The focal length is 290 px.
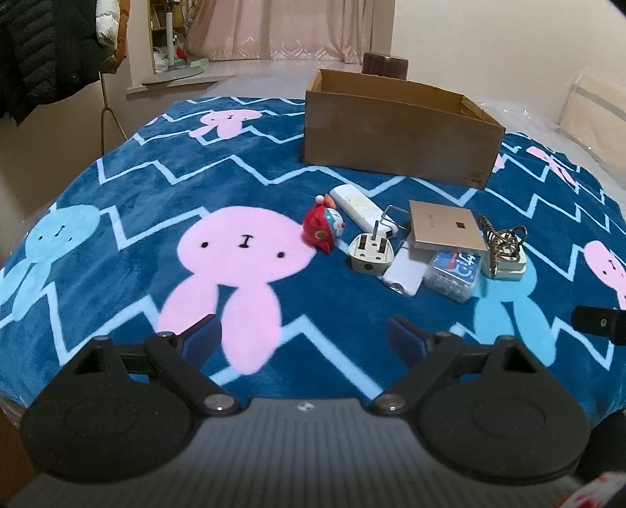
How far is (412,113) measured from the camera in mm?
379

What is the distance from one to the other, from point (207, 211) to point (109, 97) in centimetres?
170.1

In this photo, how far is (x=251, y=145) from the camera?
1.673 feet

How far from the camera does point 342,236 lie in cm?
34.6

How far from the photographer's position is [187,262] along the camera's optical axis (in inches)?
11.40

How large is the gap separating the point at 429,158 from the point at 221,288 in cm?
37.3

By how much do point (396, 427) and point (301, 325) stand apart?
0.199 meters

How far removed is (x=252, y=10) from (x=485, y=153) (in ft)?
6.789

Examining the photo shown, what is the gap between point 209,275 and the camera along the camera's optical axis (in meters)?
0.280

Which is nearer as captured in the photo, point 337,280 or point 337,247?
point 337,280

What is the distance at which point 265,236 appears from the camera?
0.329 m

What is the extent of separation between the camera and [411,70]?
3.989 feet

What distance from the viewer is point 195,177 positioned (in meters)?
0.423

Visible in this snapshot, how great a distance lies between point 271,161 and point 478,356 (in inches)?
17.34

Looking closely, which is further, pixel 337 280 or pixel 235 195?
pixel 235 195

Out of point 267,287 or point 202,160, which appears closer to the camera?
point 267,287

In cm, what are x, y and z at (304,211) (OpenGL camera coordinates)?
(-0.2, 4.6, -37.3)

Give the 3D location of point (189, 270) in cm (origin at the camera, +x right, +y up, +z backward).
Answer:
(-11.9, -2.4, -28.3)

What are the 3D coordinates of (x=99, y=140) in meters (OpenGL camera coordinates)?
(-1.194, 0.619, -1.292)

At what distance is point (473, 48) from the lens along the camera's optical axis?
106.4cm

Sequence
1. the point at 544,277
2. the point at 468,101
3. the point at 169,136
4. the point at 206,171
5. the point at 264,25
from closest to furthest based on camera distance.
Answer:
1. the point at 544,277
2. the point at 206,171
3. the point at 468,101
4. the point at 169,136
5. the point at 264,25

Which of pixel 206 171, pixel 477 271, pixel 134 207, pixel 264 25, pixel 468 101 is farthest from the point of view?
pixel 264 25

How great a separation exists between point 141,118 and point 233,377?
1782 mm
